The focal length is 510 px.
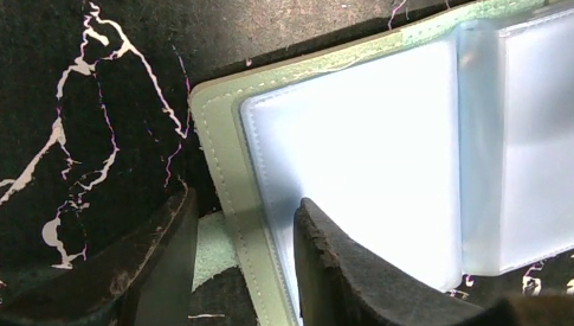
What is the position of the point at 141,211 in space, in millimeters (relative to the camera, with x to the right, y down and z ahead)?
(-42, 14, 146)

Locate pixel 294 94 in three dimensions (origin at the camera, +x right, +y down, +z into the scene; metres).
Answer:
(0.002, -0.019, 0.138)

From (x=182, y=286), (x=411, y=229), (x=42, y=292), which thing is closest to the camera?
(x=42, y=292)

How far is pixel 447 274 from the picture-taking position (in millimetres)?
193

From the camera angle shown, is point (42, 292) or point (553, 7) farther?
point (553, 7)

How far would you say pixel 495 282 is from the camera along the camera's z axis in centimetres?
21.1

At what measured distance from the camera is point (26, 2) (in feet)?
0.357

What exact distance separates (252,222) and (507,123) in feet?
0.263

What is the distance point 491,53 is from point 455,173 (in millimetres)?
43

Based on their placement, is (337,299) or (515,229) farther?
(515,229)

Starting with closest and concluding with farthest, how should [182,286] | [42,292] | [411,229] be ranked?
[42,292] < [182,286] < [411,229]

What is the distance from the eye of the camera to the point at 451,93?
0.504 ft

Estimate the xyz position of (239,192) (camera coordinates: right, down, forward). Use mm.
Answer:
(-14, 8, 148)

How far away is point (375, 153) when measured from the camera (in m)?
0.156

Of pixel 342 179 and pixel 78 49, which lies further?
pixel 342 179

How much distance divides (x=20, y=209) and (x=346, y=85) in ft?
0.312

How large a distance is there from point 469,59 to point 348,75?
36 mm

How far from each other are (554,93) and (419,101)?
39 mm

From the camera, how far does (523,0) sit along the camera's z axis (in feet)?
0.467

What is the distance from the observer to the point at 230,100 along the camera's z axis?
0.437ft

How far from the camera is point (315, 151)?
14.9cm

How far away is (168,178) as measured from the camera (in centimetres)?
14.3

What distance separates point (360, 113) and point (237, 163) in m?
0.038
